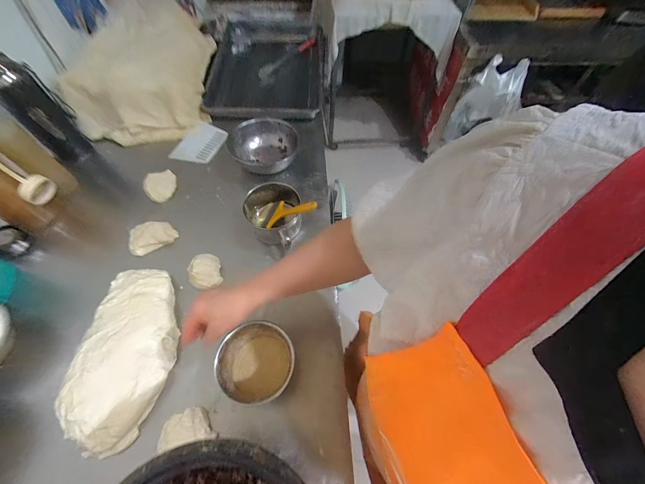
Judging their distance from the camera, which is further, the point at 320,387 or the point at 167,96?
the point at 167,96

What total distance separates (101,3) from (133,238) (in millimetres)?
877

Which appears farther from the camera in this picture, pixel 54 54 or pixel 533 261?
pixel 54 54

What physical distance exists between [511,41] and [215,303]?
1425 mm

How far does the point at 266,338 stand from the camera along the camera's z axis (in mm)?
553

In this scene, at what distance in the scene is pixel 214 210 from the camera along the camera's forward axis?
29.65 inches

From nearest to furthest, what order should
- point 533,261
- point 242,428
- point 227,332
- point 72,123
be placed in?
1. point 533,261
2. point 227,332
3. point 242,428
4. point 72,123

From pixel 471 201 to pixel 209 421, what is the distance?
0.541 metres

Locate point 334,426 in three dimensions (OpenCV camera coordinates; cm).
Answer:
(2.2, 34.1, 51.2)

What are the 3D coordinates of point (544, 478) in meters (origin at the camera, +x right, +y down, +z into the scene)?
(0.124, 0.132, 0.155)

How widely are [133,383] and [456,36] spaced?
1541 millimetres

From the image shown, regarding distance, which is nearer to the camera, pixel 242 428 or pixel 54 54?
pixel 242 428

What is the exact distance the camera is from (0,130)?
22.81 inches

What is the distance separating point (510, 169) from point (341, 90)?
1571 millimetres

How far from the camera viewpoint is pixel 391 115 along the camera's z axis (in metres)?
1.640

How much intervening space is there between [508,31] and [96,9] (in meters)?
1.466

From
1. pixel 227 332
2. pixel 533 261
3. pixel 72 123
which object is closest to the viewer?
pixel 533 261

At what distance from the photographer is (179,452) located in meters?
0.326

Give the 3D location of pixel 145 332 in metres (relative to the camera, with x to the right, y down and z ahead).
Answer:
(-0.336, 0.171, 0.527)

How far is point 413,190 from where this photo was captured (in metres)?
0.257

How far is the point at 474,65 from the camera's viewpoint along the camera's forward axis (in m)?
1.132

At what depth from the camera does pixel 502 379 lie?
0.587 feet

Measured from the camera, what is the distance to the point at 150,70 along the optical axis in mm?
762
